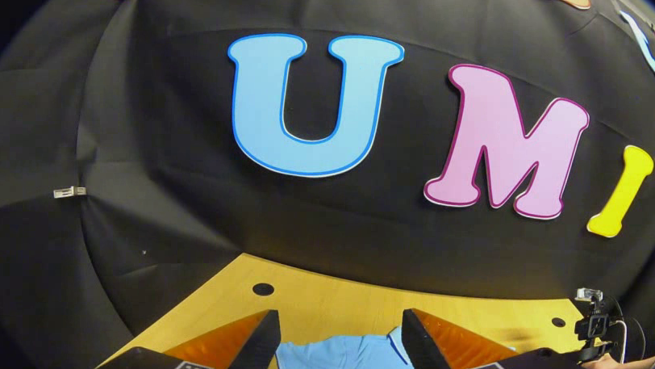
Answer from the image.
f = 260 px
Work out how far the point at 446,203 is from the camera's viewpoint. 47.2 cm
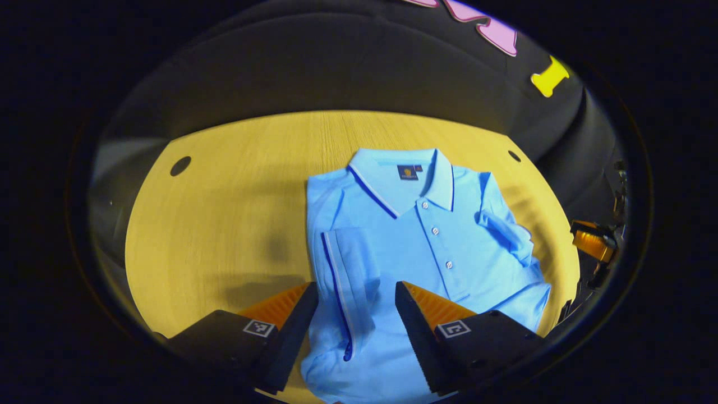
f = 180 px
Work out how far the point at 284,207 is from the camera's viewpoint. 20.0 cm
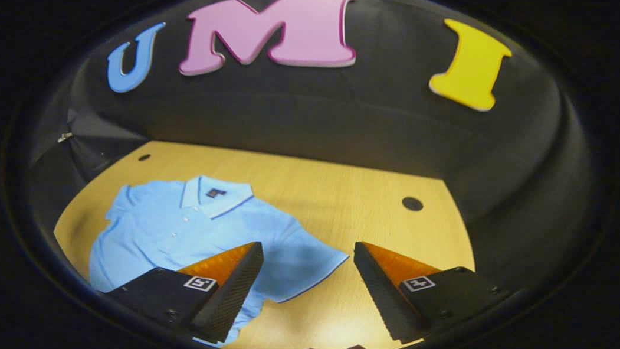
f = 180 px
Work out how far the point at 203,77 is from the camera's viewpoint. 29.4 cm
